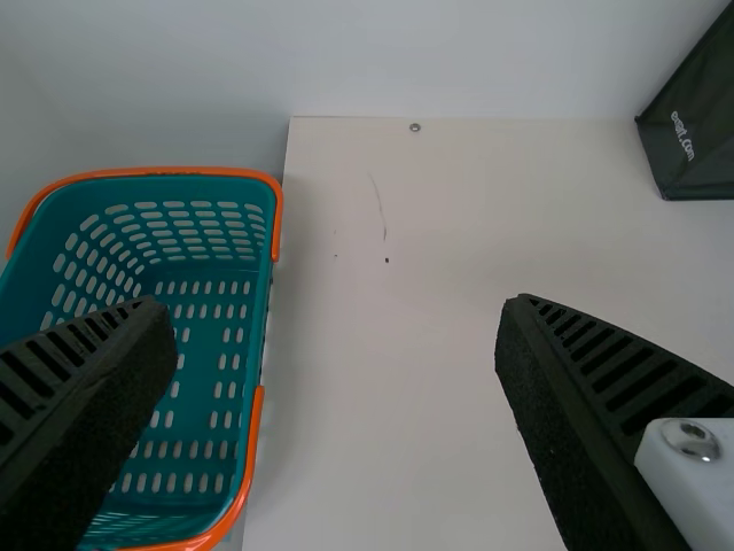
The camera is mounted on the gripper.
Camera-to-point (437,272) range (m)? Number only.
0.504

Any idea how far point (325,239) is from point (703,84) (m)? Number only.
0.462

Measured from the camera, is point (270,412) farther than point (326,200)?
No

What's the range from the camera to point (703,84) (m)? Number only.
0.498

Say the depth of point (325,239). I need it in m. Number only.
0.525

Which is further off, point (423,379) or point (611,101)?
point (611,101)

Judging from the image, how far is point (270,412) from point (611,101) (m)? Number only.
0.576

